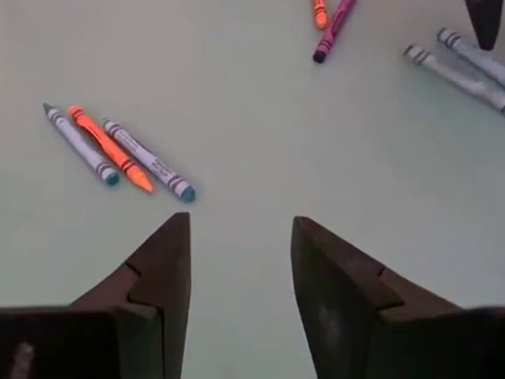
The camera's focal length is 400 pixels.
Which image half, right or left, should the arm drop a lid in so it is on the other side from the orange crayon seen at column 85, row 122?
A: left
B: right
=> B
If the camera wanted to lean toward the blue-grey crayon seen at column 104, row 169, which way would it lean, left or right?
A: right
B: left
=> B
